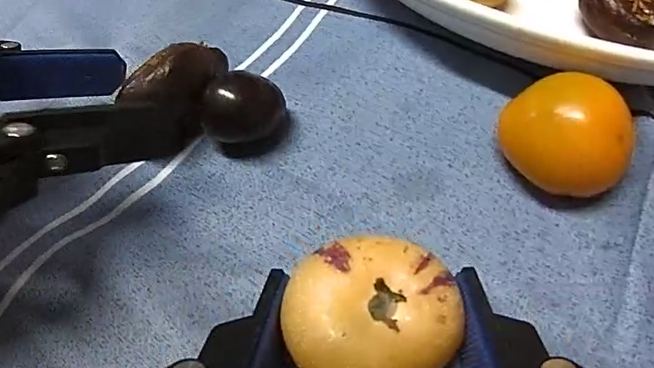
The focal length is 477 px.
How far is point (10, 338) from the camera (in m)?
0.110
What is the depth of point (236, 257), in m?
0.134
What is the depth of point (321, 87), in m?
0.179
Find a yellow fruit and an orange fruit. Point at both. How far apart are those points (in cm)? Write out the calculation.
Yellow fruit: at (374, 320), depth ≈ 9.4 cm
Orange fruit: at (566, 133), depth ≈ 12.6 cm
Gap across the image ≈ 6.7 cm
Depth gap = 12.6 - 9.4 = 3.2 cm
Total distance = √(gap across the image² + depth gap²) = √(6.7² + 3.2²) = 7.4 cm
